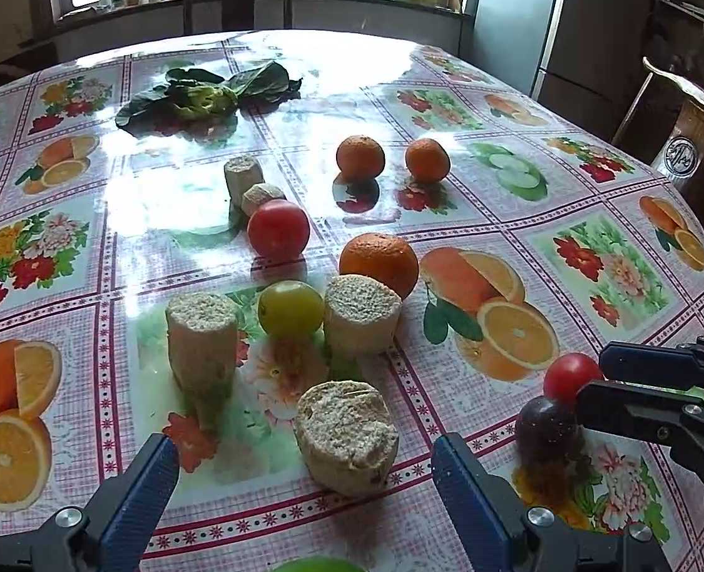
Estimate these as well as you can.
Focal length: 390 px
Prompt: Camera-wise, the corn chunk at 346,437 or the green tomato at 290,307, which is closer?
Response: The corn chunk is closer.

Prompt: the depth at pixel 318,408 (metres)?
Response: Somewhere near 0.116 meters.

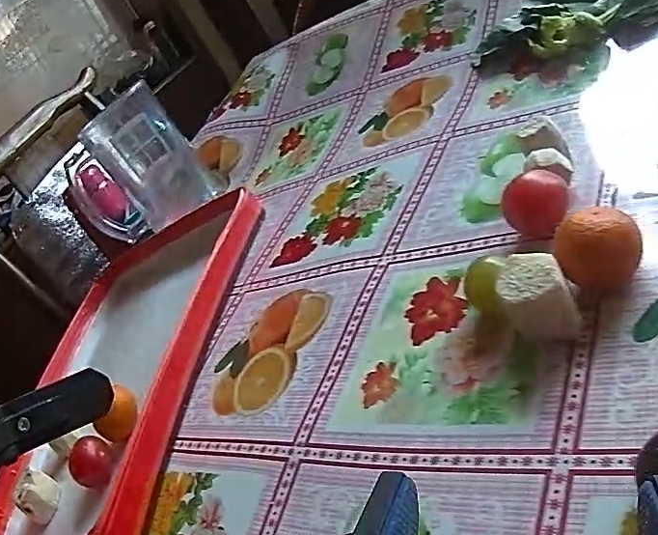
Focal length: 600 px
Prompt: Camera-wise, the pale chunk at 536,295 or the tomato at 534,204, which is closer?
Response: The pale chunk is closer.

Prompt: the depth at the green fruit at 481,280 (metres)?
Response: Somewhere near 0.245 meters.

